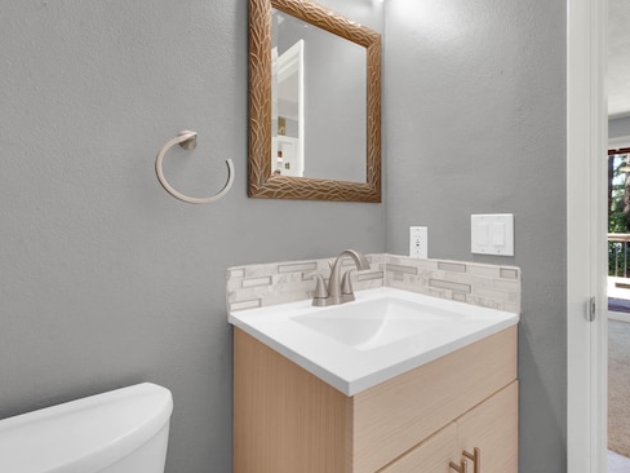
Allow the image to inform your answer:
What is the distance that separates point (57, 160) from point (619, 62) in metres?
3.64

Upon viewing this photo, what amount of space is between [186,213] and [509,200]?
3.04 ft

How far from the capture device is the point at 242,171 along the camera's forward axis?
982 millimetres

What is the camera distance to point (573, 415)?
0.88 m

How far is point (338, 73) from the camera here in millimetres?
1194

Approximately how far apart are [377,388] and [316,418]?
138mm

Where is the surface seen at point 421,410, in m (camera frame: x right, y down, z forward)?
(0.21, 0.35, 0.68)

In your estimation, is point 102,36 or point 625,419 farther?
point 625,419

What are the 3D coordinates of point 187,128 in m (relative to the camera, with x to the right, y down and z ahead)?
(-0.34, -0.29, 0.89)

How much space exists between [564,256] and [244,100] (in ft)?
3.26

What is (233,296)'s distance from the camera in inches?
38.3

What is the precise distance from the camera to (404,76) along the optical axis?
124cm

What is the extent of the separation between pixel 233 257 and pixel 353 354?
477 mm

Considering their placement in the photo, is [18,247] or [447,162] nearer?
[18,247]

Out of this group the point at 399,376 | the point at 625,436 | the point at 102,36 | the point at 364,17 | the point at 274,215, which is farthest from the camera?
the point at 625,436

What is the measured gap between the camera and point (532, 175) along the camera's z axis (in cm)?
93

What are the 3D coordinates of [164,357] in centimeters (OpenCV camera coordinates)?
(-39, 31, 88)

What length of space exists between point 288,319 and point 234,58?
77 cm

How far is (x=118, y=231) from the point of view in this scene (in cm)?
81

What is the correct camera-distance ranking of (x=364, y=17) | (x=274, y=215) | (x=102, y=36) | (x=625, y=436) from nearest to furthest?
(x=102, y=36) → (x=274, y=215) → (x=364, y=17) → (x=625, y=436)

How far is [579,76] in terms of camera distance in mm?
841

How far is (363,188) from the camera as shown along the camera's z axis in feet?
4.10

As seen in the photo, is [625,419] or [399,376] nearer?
[399,376]
